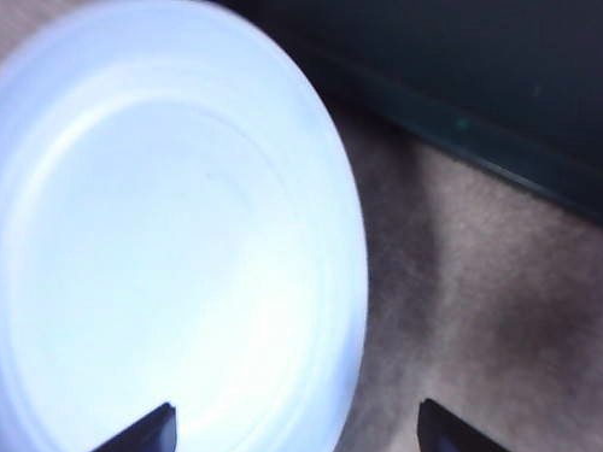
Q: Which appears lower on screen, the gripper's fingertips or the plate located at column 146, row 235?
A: In the picture, the gripper's fingertips appear lower than the plate located at column 146, row 235.
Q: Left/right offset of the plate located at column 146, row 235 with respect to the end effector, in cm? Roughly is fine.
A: Something like 6 centimetres to the left.
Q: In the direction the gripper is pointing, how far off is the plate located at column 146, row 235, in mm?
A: The plate located at column 146, row 235: 94 millimetres.
